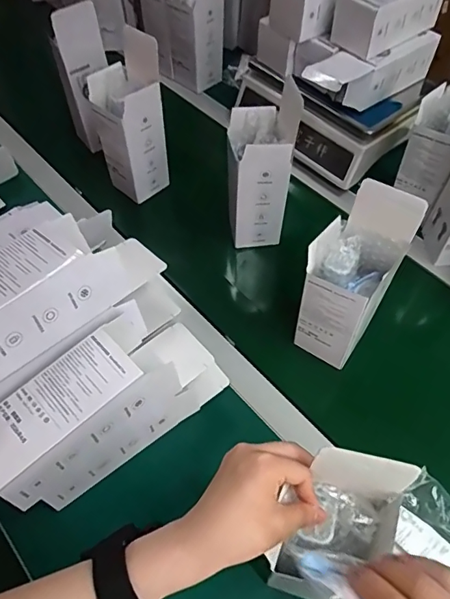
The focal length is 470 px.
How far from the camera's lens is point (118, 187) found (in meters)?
0.794

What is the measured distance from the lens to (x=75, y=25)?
687mm

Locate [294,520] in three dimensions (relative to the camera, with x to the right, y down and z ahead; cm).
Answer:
(5.0, 15.7, 33.5)

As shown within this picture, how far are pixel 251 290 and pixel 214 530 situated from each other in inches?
30.20

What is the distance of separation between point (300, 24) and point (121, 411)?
0.601 meters

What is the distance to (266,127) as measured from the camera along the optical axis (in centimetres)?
62.6

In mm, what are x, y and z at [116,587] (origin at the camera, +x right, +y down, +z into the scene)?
(-71, 189, 309)

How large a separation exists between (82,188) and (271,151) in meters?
1.347

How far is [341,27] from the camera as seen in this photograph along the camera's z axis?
692mm

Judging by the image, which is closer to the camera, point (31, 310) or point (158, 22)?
point (31, 310)

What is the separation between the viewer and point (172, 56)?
3.010ft

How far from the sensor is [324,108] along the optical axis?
73.7cm

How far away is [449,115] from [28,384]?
2.074 ft

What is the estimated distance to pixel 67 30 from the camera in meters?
0.687

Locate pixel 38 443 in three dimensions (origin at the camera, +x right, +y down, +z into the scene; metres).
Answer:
(-0.168, 0.130, 0.425)

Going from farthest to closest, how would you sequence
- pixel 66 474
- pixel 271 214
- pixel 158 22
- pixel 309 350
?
pixel 158 22 > pixel 271 214 > pixel 309 350 > pixel 66 474

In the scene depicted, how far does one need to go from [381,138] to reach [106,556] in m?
0.668

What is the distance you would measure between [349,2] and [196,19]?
304 mm

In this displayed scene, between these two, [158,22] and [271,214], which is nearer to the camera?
[271,214]

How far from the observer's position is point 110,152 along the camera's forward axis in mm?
754

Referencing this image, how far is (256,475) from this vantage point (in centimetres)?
33.0

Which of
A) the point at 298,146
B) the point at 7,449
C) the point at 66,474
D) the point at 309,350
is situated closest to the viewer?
the point at 7,449

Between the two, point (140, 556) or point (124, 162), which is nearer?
point (140, 556)
